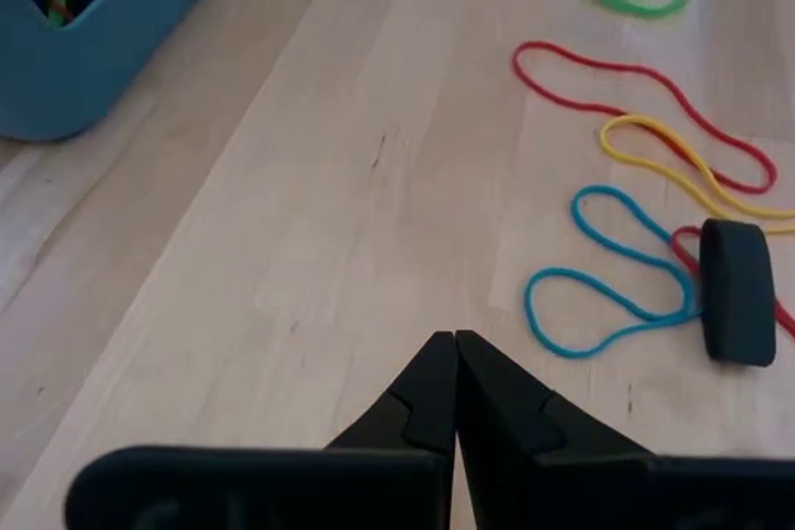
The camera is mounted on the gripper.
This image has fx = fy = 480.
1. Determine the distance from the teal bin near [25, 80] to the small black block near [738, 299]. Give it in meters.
0.301
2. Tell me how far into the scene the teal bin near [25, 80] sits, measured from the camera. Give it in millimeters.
195
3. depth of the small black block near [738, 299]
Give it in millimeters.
184
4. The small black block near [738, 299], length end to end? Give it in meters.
0.057
